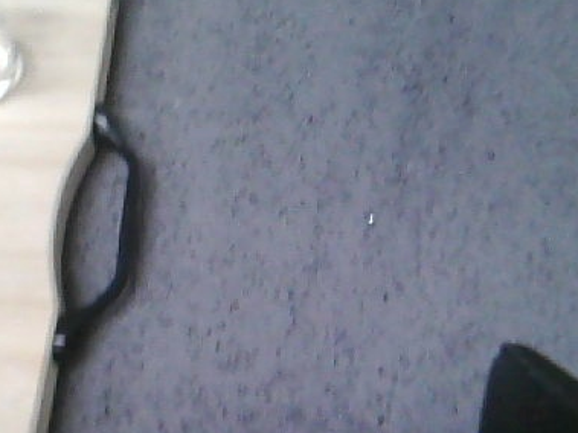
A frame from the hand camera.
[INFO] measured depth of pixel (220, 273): 28.0cm
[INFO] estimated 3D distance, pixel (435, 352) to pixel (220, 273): 8.2cm
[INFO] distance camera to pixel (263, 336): 26.8cm
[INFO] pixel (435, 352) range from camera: 26.9cm
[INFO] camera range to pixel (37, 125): 28.9cm
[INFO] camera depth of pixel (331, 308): 27.5cm
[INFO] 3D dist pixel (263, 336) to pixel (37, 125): 12.1cm
